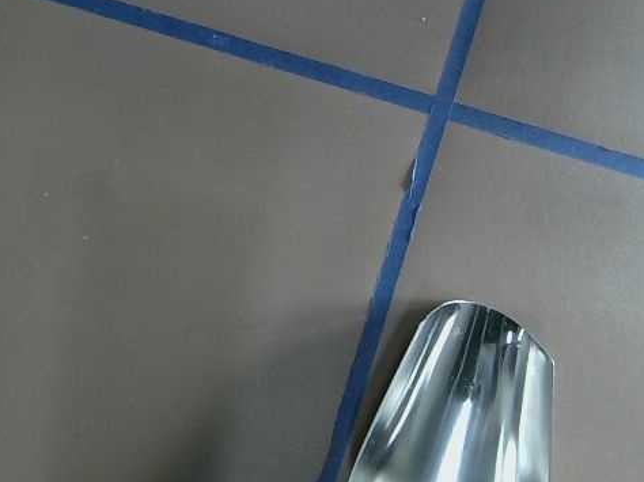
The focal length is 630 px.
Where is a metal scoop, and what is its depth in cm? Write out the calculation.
Position in the image: (457, 412)
Opposite edges: (381, 403), (552, 403)
Span in the image = 552 - 381 = 171 px
Physical span ≈ 8.7 cm
Distance from the camera = focal length * physical span / span in the image = 630 * 8.7 / 171 = 32.1 cm
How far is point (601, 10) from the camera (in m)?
0.329
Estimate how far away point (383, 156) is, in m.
0.330
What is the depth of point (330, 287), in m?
0.332
